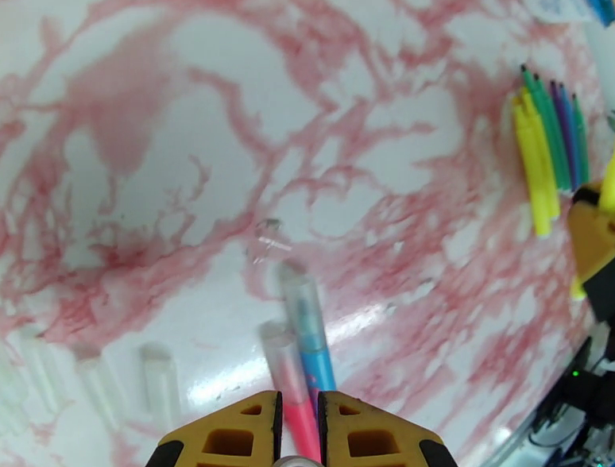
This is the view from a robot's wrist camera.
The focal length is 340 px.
camera range to the spot at (x=185, y=327): 0.142 meters
the spot at (x=332, y=403) z distance from camera: 0.079 meters
measured distance the spot at (x=230, y=207) to the spot at (x=130, y=395): 0.106 meters
the spot at (x=195, y=379) depth: 0.146 meters
the spot at (x=230, y=207) depth from viewpoint: 0.145 meters
d(the spot at (x=185, y=327), the spot at (x=332, y=403)): 0.089 meters
the spot at (x=130, y=395) depth estimate: 0.133 meters
camera-to-spot at (x=224, y=17) distance: 0.131 meters
